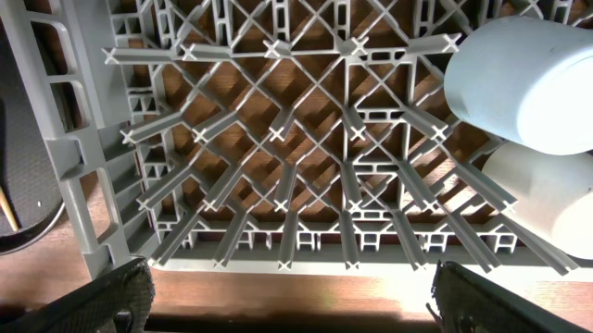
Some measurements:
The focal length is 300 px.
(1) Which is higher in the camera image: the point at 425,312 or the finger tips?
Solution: the finger tips
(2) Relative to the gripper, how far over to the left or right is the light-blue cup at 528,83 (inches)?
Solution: 4.6 in to the right
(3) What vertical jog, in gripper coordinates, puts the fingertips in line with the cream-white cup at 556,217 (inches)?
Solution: 1.5 in down
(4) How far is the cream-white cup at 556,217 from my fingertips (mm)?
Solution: 195 mm
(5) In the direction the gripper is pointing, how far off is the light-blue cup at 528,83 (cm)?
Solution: 8.0 cm
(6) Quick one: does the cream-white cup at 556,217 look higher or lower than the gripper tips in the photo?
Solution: higher
